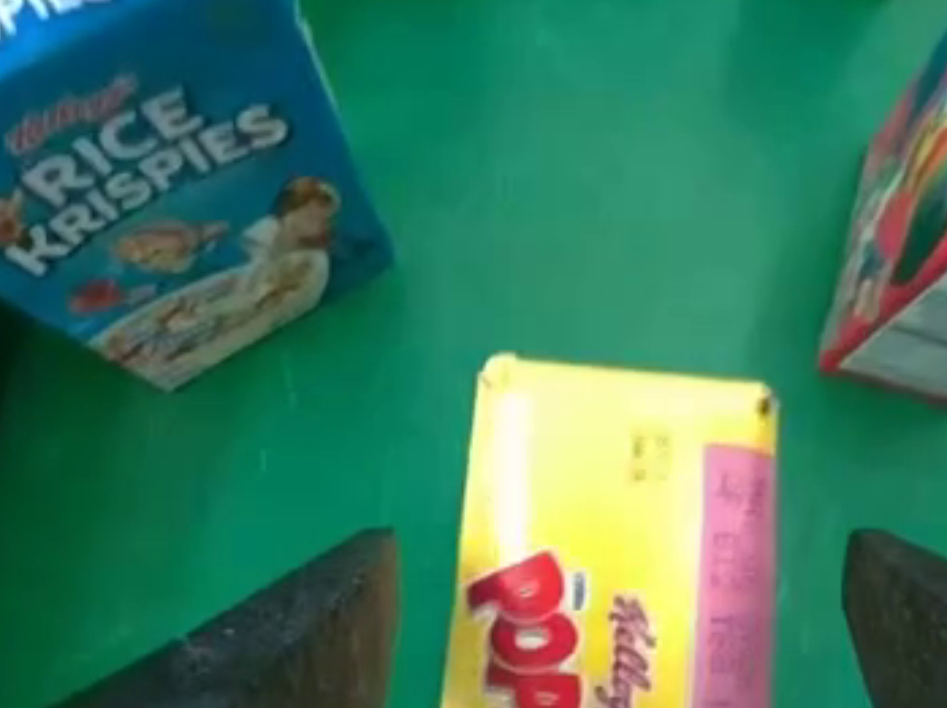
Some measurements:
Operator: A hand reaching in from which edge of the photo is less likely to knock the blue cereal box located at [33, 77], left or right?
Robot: Right.
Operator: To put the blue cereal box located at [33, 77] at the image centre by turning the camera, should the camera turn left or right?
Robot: Left.
